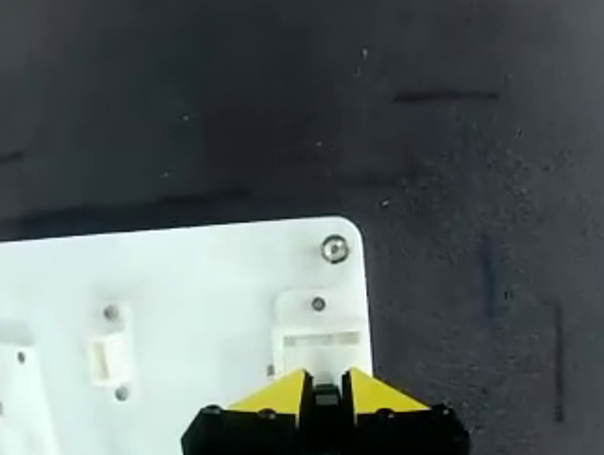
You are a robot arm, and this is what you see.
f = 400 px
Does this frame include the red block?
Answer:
no
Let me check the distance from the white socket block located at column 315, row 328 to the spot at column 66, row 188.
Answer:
123 mm
